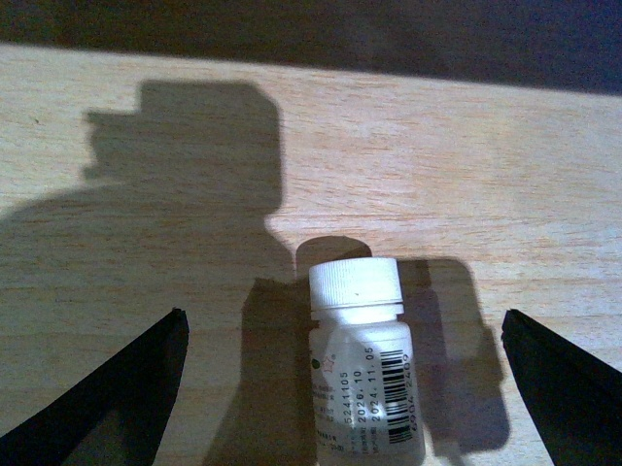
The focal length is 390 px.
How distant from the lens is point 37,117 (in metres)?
0.128

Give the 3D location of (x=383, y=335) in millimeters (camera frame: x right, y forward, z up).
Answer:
(18, 97, -25)

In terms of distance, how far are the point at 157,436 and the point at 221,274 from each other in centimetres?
5.1

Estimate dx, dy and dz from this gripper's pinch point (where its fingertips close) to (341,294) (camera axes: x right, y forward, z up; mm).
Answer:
(0, -1, 8)

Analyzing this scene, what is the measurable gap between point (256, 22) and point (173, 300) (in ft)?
0.353

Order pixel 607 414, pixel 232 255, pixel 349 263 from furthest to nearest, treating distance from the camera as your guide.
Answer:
pixel 232 255, pixel 349 263, pixel 607 414

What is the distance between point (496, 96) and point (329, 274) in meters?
0.108

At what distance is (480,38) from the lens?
0.522 ft

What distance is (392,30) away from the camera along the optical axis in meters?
0.154

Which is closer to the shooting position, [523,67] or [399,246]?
[399,246]

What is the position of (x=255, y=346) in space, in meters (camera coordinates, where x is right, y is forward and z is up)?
(-0.018, 0.122, -0.034)

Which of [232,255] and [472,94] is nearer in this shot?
[232,255]

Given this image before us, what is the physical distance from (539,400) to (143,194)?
126 mm

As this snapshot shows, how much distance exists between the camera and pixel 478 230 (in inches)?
5.46

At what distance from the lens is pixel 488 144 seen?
0.148m

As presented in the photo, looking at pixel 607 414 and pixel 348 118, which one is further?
pixel 348 118

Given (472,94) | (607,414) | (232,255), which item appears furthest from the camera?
(472,94)

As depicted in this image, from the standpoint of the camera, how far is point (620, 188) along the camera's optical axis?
15.1 cm

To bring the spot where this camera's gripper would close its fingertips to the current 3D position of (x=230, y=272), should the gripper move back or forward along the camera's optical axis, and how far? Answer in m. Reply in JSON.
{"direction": "forward", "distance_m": 0.025}

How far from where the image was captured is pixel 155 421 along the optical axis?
84 mm

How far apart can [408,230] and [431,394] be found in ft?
0.180

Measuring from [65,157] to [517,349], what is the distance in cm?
14.7

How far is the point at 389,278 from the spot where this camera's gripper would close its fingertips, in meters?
0.017

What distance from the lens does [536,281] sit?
13.8cm

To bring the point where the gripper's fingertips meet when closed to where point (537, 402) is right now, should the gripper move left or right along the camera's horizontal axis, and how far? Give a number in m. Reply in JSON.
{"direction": "right", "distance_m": 0.044}

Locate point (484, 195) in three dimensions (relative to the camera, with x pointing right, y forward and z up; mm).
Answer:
(64, 142, 15)

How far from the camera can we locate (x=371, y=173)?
139mm
